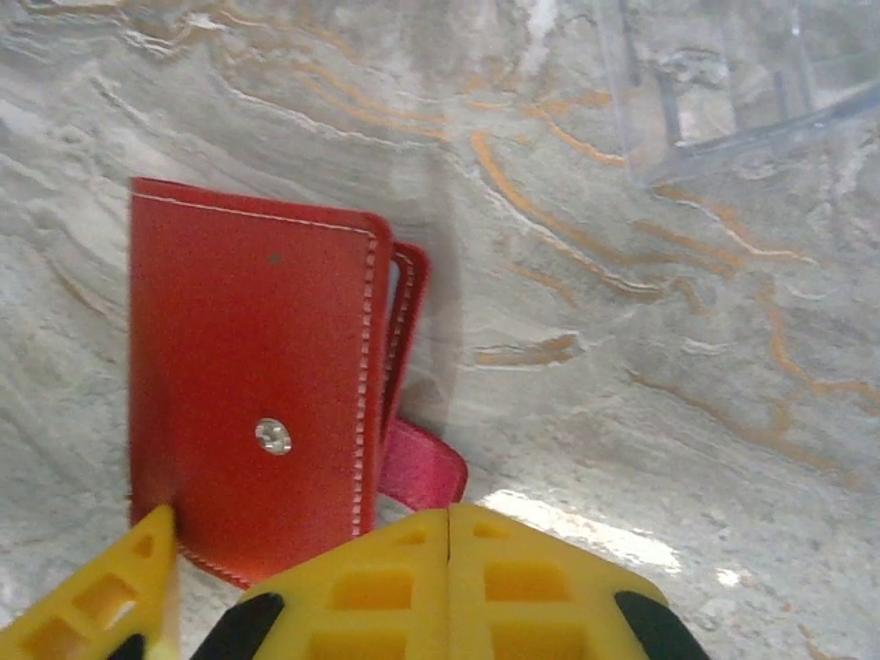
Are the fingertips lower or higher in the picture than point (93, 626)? Higher
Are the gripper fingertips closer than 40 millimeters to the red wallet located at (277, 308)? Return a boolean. False
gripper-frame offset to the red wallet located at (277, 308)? Left: 34 millimeters, up: 30 millimeters, forward: 30 millimeters
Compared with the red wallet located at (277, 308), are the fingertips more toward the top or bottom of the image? Bottom
